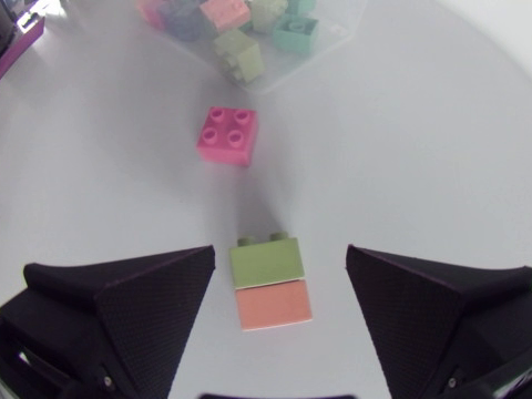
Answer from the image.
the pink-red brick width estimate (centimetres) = 3.3
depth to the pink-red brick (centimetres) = 14.2
